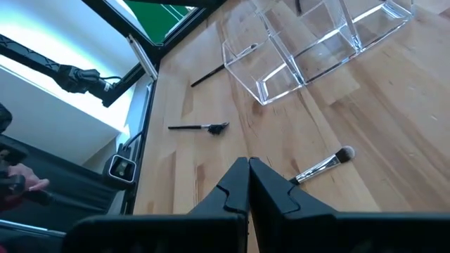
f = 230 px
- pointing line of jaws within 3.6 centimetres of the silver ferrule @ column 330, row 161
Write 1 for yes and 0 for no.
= 0
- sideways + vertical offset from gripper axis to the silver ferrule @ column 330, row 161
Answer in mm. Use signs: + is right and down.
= 79, 44
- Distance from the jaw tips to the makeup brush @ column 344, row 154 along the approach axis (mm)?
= 78
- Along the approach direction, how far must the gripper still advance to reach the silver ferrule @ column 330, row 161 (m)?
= 0.08
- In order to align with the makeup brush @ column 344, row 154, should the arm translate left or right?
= right
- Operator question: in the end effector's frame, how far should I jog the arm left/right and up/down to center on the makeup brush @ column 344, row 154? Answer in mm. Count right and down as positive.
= 88, 35
